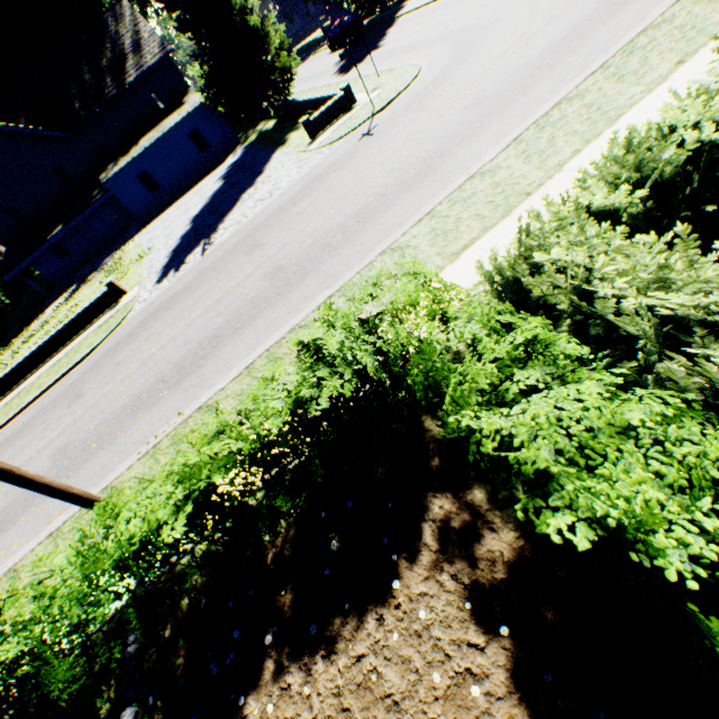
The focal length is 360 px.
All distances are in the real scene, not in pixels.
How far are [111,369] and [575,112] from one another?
49.5ft

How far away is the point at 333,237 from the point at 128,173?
25.7m

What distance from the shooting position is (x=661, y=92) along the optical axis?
265 inches

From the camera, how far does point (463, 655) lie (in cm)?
337

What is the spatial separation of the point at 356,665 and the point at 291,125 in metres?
26.8

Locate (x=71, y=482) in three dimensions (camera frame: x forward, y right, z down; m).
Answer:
(9.04, -7.25, 3.09)

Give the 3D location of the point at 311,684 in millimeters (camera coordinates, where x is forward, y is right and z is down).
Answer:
(3824, -508, 3460)

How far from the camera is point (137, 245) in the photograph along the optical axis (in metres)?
24.1

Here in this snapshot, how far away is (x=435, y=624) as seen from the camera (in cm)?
362

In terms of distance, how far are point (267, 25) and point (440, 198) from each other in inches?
861

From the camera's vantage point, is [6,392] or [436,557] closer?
[436,557]

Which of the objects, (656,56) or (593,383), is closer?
(593,383)

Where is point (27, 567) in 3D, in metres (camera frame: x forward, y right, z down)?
(7.52, -6.95, 4.36)

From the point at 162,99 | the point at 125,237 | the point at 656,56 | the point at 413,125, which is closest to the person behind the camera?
the point at 656,56

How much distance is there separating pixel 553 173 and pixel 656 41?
454cm

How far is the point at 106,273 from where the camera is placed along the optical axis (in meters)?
23.5

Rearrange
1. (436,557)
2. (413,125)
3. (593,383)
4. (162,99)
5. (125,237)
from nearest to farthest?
(593,383), (436,557), (413,125), (125,237), (162,99)

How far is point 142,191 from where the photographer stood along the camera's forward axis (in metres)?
27.7

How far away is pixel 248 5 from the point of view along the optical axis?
21516 millimetres

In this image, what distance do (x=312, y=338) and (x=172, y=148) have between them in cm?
3071

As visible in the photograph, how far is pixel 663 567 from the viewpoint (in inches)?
76.3

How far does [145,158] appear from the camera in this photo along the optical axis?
26828 millimetres

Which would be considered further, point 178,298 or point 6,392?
point 6,392
